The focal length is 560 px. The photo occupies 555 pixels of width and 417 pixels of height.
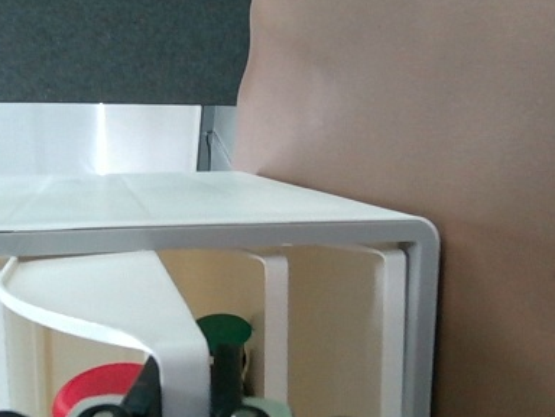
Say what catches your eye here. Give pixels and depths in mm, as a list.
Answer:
- red cap [101, 387]: 206 mm
- white wall [123, 307]: 188 mm

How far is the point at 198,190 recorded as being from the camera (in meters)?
0.420

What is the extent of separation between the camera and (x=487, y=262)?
0.274 metres

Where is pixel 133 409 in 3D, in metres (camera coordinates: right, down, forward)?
(-0.032, 0.044, 0.123)

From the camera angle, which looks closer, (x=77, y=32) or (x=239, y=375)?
(x=239, y=375)

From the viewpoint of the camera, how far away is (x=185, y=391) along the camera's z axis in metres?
0.143

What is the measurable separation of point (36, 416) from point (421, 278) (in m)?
0.203

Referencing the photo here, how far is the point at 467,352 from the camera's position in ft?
0.947

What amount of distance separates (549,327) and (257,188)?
0.240 metres

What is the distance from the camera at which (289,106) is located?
52.3 cm

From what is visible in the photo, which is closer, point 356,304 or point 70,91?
point 356,304

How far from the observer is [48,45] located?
2.435 m

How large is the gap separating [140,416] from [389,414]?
0.224 metres

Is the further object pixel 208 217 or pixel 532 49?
pixel 208 217

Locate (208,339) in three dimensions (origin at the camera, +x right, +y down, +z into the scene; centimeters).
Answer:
(-4.1, 7.7, 33.2)

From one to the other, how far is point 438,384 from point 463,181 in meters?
0.111

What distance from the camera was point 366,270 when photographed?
31.7 cm

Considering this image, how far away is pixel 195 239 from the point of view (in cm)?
27.5
